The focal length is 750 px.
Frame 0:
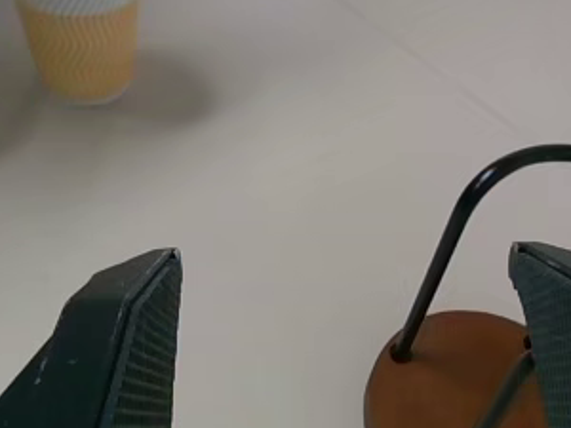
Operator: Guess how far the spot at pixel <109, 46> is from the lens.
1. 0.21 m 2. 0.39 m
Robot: 2
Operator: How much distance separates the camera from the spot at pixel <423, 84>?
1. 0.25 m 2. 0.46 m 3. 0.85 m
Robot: 2
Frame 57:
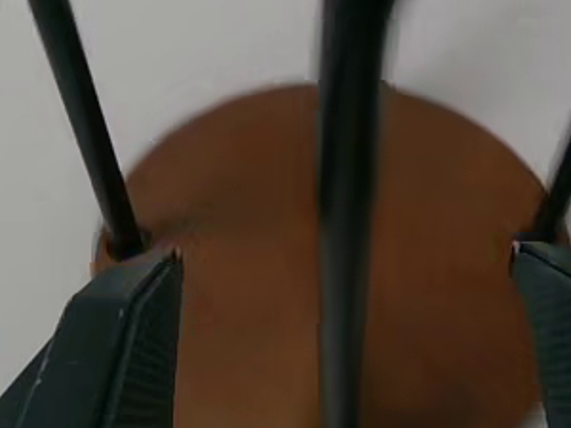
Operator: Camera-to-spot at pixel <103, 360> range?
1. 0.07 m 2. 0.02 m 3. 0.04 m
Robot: 1
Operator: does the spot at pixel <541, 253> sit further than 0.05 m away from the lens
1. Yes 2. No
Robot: 1
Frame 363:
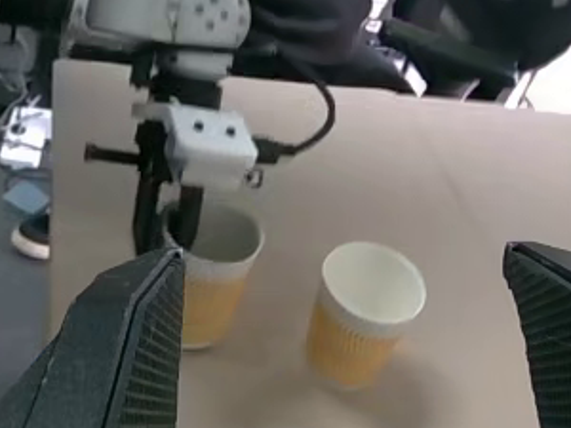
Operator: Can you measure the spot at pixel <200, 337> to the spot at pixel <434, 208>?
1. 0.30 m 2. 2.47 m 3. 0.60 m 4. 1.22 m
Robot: 1
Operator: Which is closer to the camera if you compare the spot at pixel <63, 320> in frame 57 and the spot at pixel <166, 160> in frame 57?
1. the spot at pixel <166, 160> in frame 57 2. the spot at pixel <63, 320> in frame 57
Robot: 2
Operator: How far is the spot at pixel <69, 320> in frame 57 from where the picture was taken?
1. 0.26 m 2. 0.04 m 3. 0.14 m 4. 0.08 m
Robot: 4
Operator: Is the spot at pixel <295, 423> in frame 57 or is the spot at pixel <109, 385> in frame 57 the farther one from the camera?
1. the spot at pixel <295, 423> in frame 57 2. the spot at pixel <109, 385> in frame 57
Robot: 1
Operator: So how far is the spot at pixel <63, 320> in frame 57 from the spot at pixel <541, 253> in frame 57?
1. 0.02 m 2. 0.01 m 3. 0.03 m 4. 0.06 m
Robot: 4
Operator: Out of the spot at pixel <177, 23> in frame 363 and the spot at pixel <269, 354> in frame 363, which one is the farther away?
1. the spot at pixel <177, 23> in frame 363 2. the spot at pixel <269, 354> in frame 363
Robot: 2
